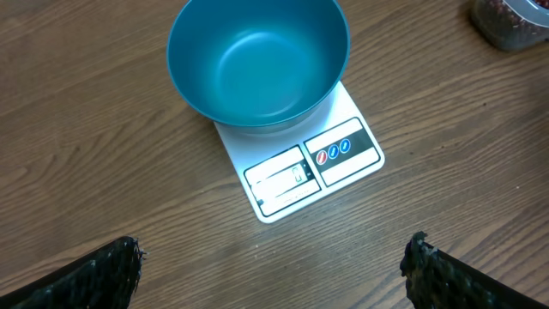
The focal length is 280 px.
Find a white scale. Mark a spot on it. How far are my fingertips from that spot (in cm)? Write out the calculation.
Where the fingertips would meet: pixel (272, 253), depth ~ 9.5 cm
White scale: pixel (296, 163), depth ~ 30.1 cm
Forward = object depth - fingertip depth = 30.1 - 9.5 = 20.6 cm
Right of the fingertips ~ 2.3 cm
Down from the fingertips ~ -2.5 cm
Total distance = sqrt(forward**2 + right**2 + down**2) = sqrt(20.6**2 + 2.3**2 + (-2.5)**2) = 20.9 cm
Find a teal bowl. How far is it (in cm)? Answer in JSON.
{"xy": [258, 51], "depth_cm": 31.8}
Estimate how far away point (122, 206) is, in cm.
32.2
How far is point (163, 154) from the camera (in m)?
0.337
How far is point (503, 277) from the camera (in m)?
0.274
